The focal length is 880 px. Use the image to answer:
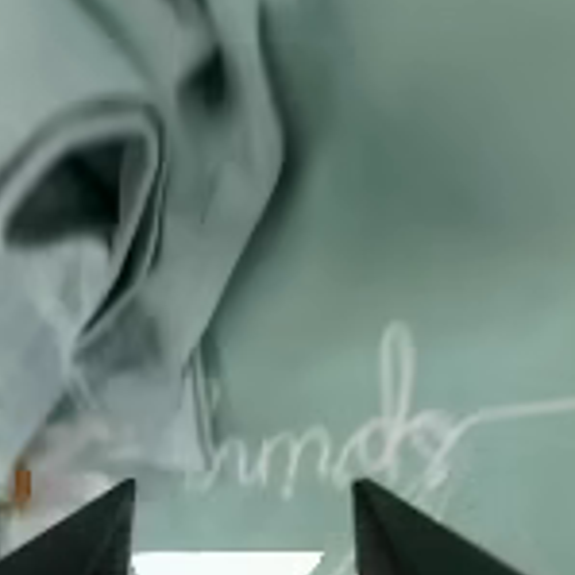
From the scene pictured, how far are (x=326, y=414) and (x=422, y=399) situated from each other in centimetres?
3.1

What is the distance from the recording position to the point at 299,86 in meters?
0.222

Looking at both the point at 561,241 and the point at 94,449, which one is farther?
the point at 94,449

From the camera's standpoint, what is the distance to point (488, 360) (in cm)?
22.1

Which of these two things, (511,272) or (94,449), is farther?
(94,449)

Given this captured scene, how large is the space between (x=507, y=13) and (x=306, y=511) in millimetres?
153

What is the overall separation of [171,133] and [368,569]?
0.123 metres

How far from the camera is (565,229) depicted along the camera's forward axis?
0.665 ft

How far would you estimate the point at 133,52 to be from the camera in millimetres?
229

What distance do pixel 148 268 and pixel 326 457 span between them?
0.076 m

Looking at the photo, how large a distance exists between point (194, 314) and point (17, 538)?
16.0 centimetres

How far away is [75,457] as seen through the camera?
31.7cm

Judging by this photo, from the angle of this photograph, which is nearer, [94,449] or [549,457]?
[549,457]

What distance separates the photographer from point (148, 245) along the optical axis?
0.249 m

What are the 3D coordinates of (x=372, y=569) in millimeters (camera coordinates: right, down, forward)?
(17, 56, 175)

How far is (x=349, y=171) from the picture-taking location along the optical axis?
0.732 feet

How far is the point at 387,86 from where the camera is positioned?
0.211 m

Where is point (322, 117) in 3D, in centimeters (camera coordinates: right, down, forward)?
(0.8, -4.2, 22.2)

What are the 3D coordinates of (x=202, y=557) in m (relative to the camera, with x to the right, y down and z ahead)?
(-0.029, 0.094, 0.301)

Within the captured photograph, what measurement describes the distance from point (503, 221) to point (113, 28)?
110 mm

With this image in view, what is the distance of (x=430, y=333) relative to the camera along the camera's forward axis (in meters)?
0.227
